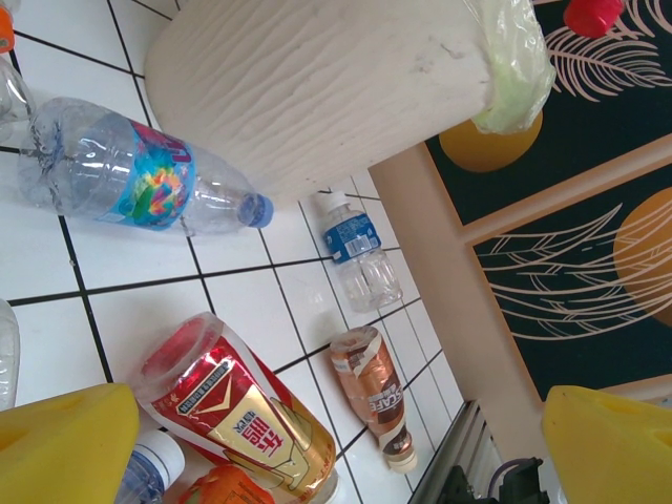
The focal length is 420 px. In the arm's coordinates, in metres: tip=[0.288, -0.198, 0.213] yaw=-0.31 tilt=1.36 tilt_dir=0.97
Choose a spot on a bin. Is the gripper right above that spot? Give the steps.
Bin: pixel (316, 95)
Going straight down, the gripper lands: left of the picture
Gap right in the picture ≈ 0.034 m
Gap up in the picture ≈ 0.264 m
Picture right, in the arm's axes = (cos(yaw), sin(yaw)) = (cos(-0.31), sin(-0.31)) = (0.952, -0.305)
Picture up, in the arm's axes = (-sin(yaw), cos(yaw)) = (0.305, 0.952)
Move = gap right × picture right + gap up × picture up = 0.034 × (0.952, -0.305) + 0.264 × (0.305, 0.952) = (0.113, 0.241) m
Goal = tip + move = (0.288, -0.198) + (0.113, 0.241) = (0.401, 0.043) m
Length of the move = √(0.113² + 0.241²) = 0.266 m
Lined up (within 0.02 m)? 0.266 ≥ 0.02, so no
